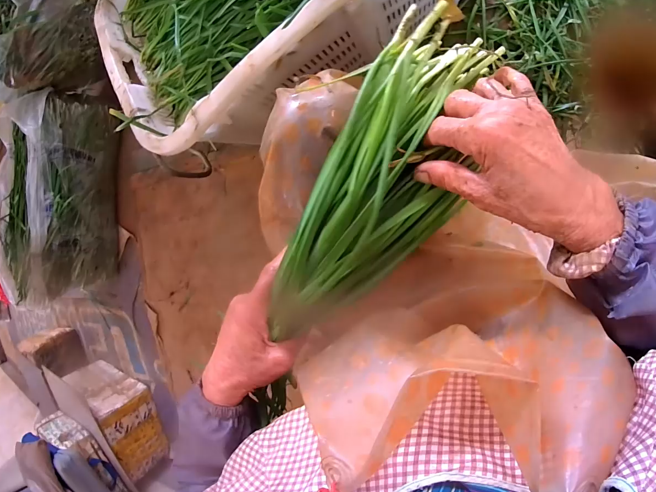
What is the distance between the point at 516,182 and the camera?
176 mm

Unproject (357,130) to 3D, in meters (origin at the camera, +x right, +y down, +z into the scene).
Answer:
(0.020, -0.082, 0.231)

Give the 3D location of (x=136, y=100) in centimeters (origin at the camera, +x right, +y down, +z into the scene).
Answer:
(-30.3, -21.0, 42.1)

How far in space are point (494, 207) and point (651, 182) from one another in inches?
11.62

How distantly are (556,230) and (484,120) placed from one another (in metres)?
0.085

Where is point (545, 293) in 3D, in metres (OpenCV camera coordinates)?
(0.172, 0.042, 0.229)

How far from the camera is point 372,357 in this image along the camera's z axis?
8.64 inches

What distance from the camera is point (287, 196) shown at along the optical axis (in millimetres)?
301

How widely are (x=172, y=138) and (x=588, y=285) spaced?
0.469 m

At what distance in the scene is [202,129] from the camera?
0.383 m

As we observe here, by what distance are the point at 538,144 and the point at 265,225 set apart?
0.257 metres

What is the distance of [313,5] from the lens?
0.306 m

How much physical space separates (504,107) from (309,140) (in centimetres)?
15.7

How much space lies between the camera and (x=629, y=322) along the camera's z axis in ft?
0.553

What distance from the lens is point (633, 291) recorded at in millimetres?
152

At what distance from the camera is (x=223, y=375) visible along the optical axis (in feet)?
0.913

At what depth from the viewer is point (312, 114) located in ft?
0.877
